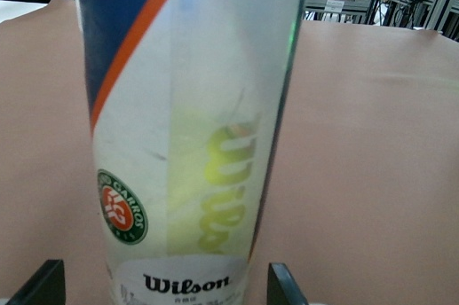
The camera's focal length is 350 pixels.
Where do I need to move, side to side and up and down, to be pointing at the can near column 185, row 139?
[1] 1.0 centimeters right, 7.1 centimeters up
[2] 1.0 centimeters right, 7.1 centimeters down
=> [1]
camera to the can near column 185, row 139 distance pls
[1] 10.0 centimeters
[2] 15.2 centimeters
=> [1]
